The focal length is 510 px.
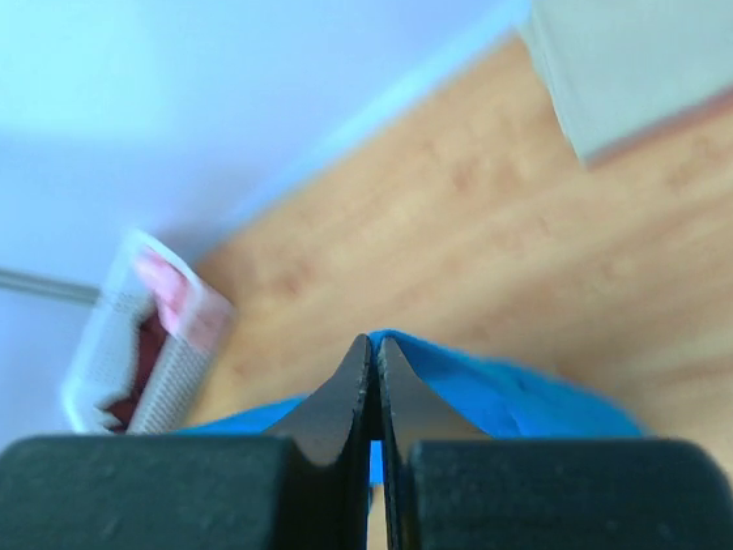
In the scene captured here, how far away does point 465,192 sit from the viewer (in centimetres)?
60.3

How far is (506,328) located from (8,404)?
0.815 metres

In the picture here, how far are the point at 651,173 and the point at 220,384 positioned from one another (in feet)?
2.184

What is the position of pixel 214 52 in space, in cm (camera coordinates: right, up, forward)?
(-18.0, 26.4, 60.5)

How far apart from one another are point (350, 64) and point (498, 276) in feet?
1.106

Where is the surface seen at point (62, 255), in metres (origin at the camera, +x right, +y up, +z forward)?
(-0.534, 0.034, 0.896)

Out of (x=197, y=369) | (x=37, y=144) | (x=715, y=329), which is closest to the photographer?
(x=715, y=329)

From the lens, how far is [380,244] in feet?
2.193

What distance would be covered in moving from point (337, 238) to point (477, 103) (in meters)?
0.259

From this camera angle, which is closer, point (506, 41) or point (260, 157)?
point (506, 41)

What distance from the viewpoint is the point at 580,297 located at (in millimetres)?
490

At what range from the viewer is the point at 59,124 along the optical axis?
0.654 m

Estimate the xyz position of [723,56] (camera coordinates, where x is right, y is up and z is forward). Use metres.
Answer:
(0.313, 0.192, 0.433)

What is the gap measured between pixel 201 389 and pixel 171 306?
0.166 metres

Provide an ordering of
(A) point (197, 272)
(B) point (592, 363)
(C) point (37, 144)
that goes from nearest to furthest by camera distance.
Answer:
1. (B) point (592, 363)
2. (C) point (37, 144)
3. (A) point (197, 272)

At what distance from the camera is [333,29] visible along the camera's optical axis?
0.607 metres

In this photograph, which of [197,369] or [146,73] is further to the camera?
[197,369]

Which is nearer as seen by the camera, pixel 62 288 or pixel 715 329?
pixel 715 329

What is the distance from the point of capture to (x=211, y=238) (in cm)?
92.4

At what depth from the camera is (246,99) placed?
0.676 metres

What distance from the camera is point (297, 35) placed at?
23.84 inches

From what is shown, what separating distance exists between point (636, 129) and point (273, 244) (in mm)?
534

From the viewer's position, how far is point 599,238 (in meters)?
0.493
